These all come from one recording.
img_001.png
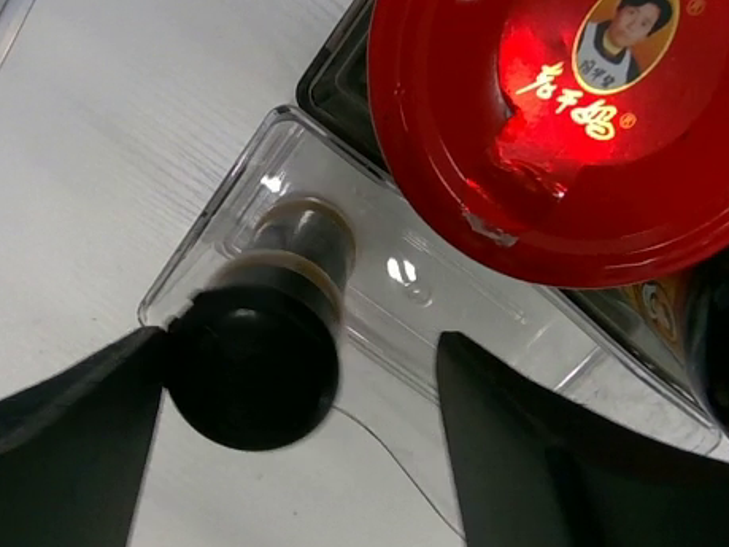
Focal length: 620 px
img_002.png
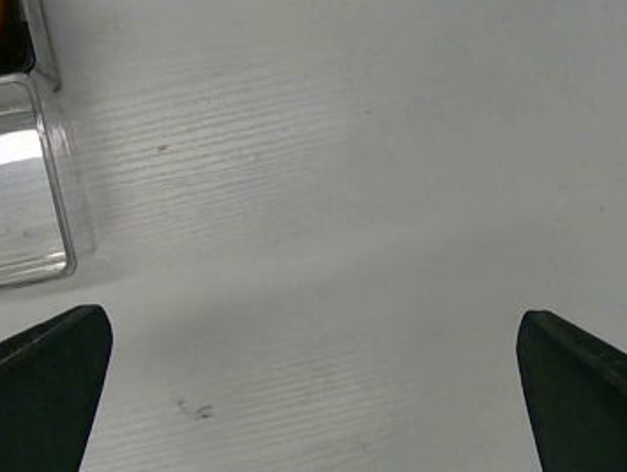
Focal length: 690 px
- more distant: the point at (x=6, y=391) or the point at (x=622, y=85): The point at (x=622, y=85).
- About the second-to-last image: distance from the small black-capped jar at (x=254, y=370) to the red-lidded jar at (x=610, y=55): 9.0cm.
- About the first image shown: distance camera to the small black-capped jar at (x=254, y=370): 13.3cm.
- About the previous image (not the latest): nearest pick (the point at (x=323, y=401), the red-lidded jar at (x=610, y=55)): The red-lidded jar at (x=610, y=55).
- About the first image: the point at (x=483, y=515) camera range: 11.0cm.
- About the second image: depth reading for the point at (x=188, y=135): 33.6cm.
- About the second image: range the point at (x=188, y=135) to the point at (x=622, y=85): 23.0cm.
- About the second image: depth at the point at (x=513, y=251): 35.7cm.
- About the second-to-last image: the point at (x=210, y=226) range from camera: 23.6cm.
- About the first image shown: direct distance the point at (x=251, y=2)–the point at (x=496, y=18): 15.2cm.
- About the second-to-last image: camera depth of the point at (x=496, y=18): 8.3cm.
